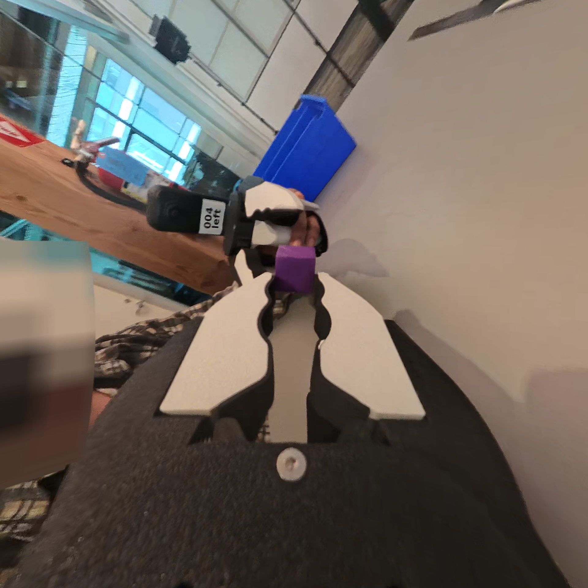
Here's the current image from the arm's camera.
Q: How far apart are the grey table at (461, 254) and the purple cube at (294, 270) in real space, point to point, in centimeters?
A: They're about 19.5 centimeters apart.
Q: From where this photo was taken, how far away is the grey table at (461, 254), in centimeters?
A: Maybe 23.6 centimeters.
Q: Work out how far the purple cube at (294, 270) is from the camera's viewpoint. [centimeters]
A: Its depth is about 12.7 centimeters.
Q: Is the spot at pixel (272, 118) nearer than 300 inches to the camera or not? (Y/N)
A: Y.
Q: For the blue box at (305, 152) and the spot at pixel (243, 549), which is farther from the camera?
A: The blue box at (305, 152), it's more distant.
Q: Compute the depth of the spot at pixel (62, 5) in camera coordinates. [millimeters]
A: Approximately 2196 millimeters.
